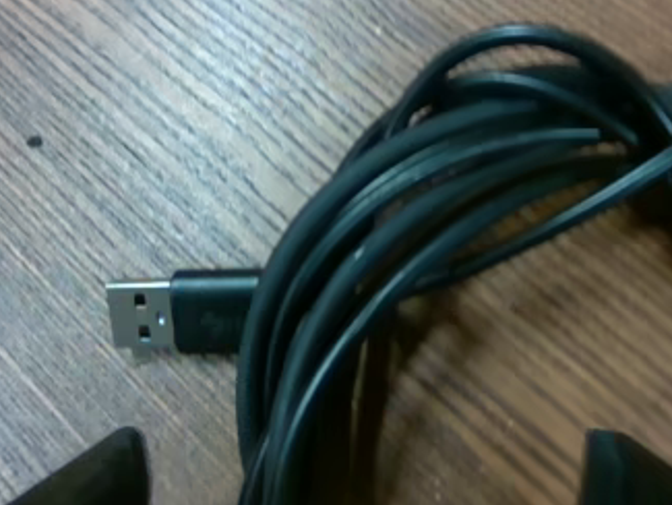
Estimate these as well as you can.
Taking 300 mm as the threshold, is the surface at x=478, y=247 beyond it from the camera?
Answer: no
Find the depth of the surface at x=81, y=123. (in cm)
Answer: 14.1 cm
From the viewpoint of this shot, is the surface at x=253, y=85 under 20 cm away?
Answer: yes
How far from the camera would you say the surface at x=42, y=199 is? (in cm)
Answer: 13.8 cm
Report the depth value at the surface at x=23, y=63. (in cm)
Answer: 14.7 cm
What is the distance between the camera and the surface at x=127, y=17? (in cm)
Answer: 14.5 cm
